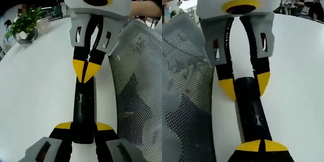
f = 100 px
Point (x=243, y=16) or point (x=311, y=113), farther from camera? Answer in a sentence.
Point (x=311, y=113) is the more distant one.
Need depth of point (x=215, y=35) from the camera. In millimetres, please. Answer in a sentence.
Its depth is about 117 mm.
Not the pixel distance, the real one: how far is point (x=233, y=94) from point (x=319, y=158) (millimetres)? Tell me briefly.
About 192 mm apart.
